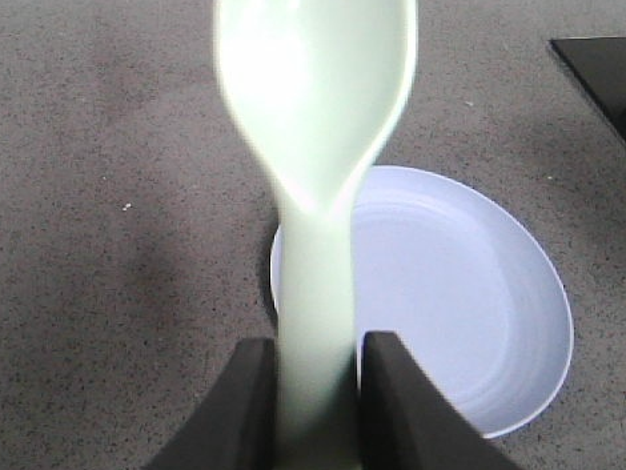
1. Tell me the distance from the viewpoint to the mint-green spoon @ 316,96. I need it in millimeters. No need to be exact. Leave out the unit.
130
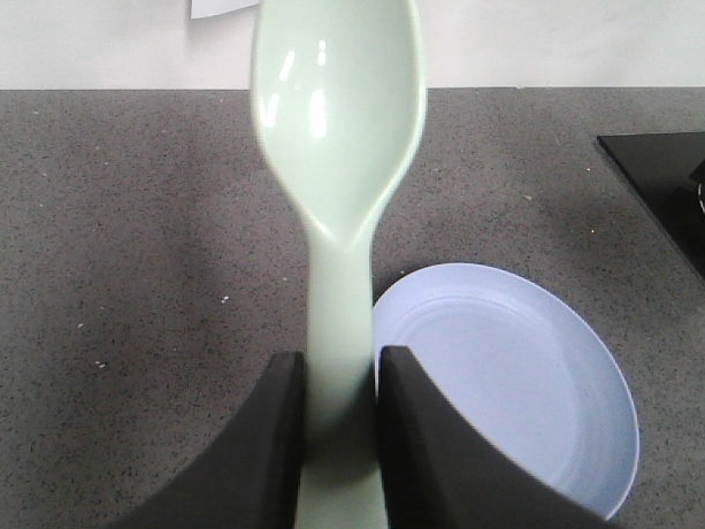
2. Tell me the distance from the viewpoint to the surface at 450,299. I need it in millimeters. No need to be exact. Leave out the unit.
500
